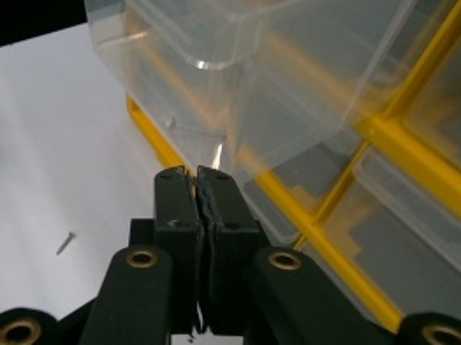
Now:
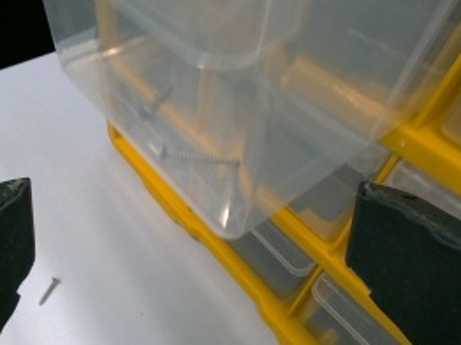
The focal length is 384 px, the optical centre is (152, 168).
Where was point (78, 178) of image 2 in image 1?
[96, 146]
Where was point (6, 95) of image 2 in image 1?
[33, 64]
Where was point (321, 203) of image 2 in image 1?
[307, 180]
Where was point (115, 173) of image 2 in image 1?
[131, 143]
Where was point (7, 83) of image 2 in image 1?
[36, 52]
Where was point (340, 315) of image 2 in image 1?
hidden
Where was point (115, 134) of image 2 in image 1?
[133, 107]
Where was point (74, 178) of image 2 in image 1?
[93, 145]
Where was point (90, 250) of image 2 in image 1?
[104, 211]
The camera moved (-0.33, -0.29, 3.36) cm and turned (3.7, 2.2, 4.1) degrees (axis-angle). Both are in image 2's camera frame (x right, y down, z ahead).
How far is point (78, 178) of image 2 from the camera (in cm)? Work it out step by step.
Match in image 1: (96, 146)
Lens distortion: small
With the camera's turn undone = (96, 146) rotated by (-3.7, -2.2, -4.1) degrees = (80, 175)
Disparity in y = 175 - 178 = -3 px, too small to triangulate
Depth ~ 41.2 cm
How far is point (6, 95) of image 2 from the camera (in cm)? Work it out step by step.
Match in image 1: (33, 64)
Lens distortion: small
With the camera's turn undone = (33, 64) rotated by (-3.7, -2.2, -4.1) degrees = (12, 98)
Disparity in x = 12 - 6 = 6 px, too small to triangulate
Depth ~ 50.7 cm
